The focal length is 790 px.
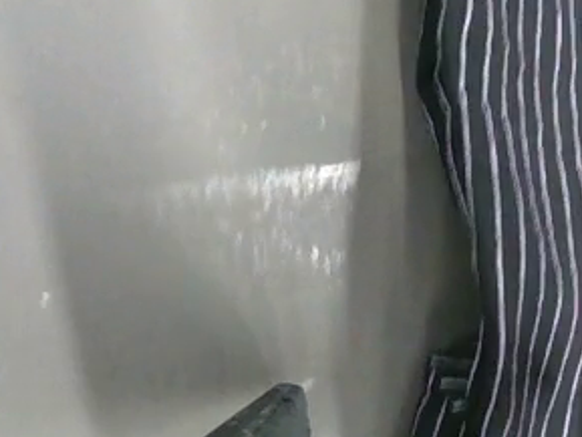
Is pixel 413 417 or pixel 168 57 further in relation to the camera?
pixel 413 417

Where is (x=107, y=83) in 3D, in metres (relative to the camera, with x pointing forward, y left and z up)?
(0.142, 0.030, 0.022)

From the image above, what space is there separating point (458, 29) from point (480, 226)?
3.7 cm

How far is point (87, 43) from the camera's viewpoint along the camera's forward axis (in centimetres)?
14.0

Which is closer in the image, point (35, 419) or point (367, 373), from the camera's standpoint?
point (35, 419)

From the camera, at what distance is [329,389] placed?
0.161m

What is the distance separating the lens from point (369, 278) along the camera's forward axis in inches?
6.36

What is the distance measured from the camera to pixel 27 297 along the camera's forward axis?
0.460 ft

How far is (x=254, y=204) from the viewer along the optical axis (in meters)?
0.152

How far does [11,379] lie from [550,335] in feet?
0.329

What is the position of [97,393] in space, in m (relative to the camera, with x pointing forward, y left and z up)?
(0.145, 0.034, -0.031)

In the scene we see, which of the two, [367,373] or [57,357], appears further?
[367,373]

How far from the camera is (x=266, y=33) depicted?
15.0 centimetres

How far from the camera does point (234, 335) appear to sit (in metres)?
0.153

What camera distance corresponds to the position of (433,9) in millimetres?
150

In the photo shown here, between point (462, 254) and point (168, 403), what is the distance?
0.068m

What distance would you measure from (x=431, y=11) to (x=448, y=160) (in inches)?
1.11

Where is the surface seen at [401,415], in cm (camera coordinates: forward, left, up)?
(16.7, -2.4, -4.3)

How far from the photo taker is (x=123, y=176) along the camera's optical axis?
0.144 m
